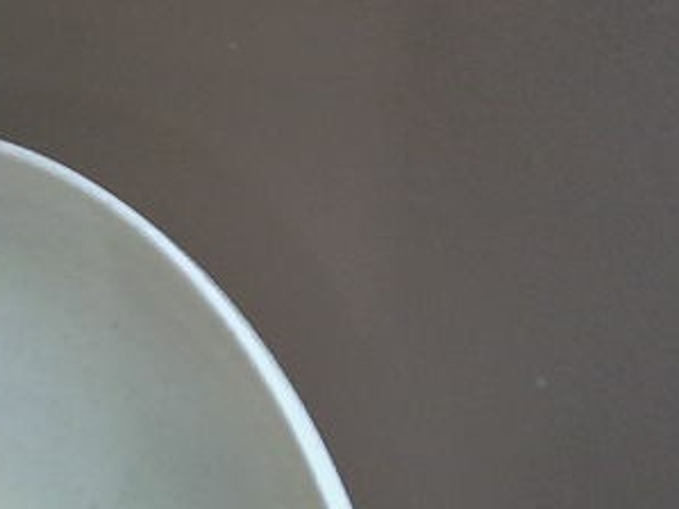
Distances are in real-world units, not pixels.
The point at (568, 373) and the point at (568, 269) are 0.7 inches apart.
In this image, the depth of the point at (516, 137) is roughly 6.9 inches.
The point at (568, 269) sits 6.8 inches from the camera.
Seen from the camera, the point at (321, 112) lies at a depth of 7.3 inches.
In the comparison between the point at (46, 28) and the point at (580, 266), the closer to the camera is the point at (580, 266).
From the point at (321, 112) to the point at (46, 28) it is 2.4 inches.
